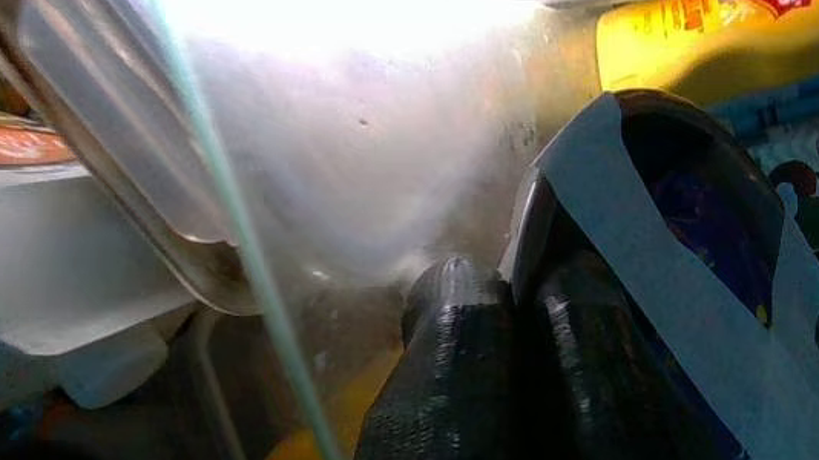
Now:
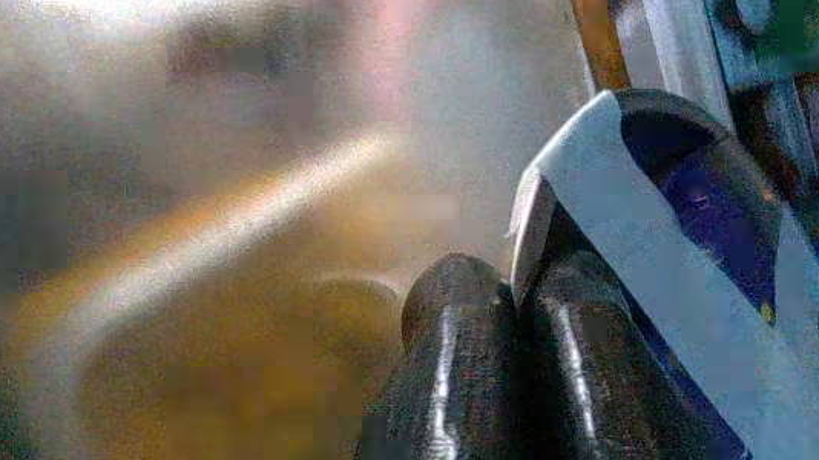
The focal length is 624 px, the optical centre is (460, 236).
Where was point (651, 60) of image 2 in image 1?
hidden
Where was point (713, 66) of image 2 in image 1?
hidden
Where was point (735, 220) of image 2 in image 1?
moved
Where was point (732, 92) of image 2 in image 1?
hidden
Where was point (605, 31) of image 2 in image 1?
hidden
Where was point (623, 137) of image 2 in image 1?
on the gripper
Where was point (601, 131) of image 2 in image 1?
on the gripper
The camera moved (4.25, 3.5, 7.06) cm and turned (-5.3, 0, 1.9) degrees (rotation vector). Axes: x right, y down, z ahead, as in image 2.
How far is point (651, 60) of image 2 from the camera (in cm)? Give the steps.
Same point in image 1: hidden, so can't triangulate
Estimated depth ≈ 21.4 cm
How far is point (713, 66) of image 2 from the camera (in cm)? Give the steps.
Same point in image 1: hidden, so can't triangulate
Estimated depth ≈ 21.2 cm
